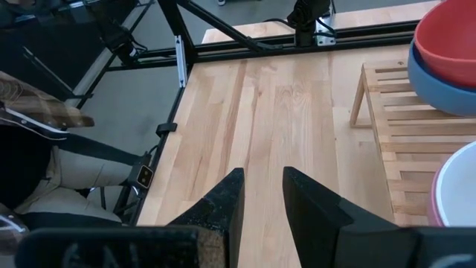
### If we cropped this photo down to only its right half, would the part of the red bowl at (445,32) still be in it?
Yes

### After a horizontal flip (left swapped with right), which half of the image would the part of the blue bowl at (450,97) be in, left or right?
Left

